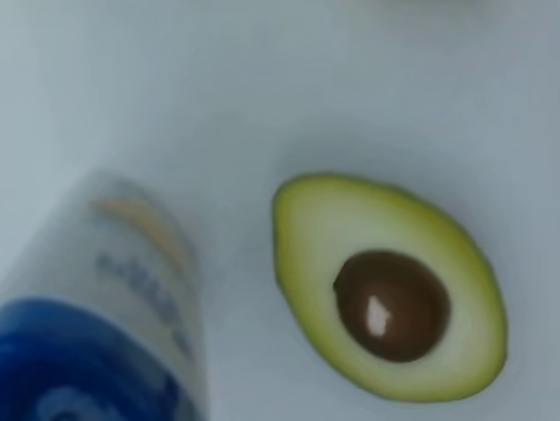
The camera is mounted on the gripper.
**Question:** If the avocado and the white blue-capped bottle @ <69, 405> got mixed up and traded places, where would the avocado sit relative to the white blue-capped bottle @ <69, 405> afterward, left or right?
**Answer:** Left.

**Question:** To crop this photo so the white blue-capped bottle @ <69, 405> is cut out but the avocado stays in, which side should be trimmed: right or left?
**Answer:** Left.

**Question:** A rangefinder aimed at the white blue-capped bottle @ <69, 405> accidentally measured the avocado instead. Is the resulting reading for the white blue-capped bottle @ <69, 405> too low or too high?
**Answer:** Too high.

